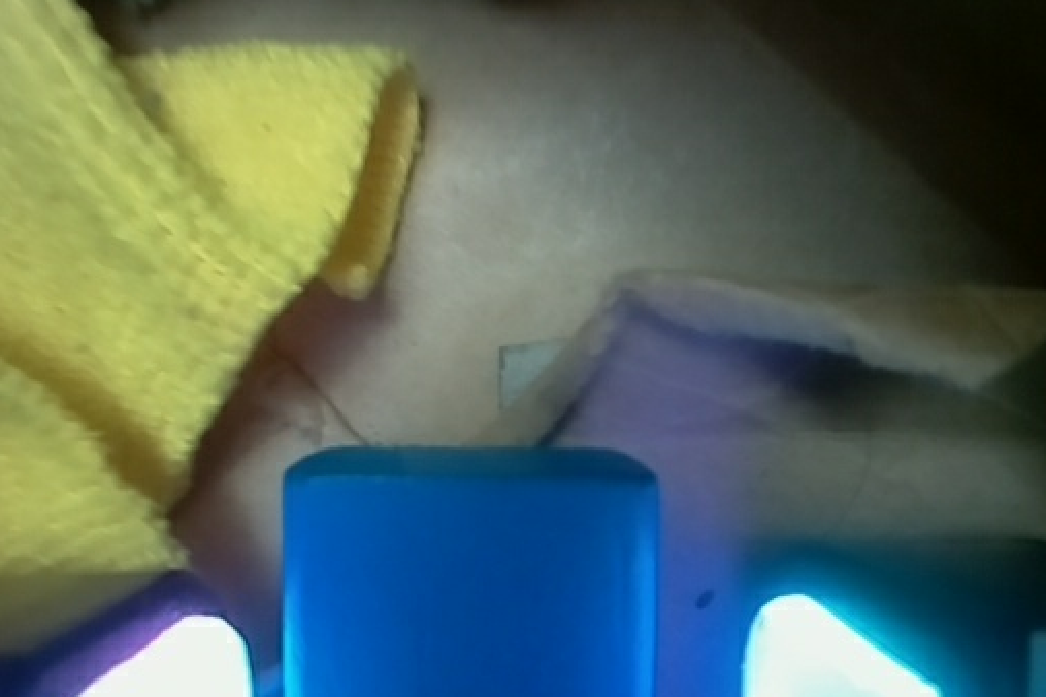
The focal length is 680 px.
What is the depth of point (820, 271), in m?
0.073
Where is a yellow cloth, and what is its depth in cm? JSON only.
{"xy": [83, 227], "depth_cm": 6.4}
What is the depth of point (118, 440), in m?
0.071
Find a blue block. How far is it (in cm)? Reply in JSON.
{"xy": [473, 588], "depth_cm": 5.8}
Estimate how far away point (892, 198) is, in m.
0.071
